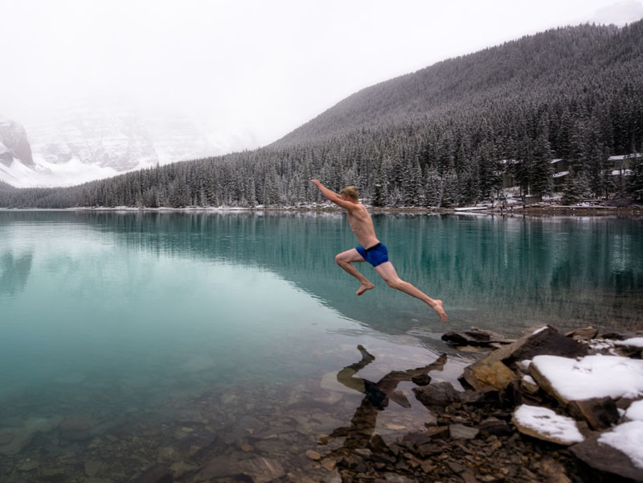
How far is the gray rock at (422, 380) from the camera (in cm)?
725.8
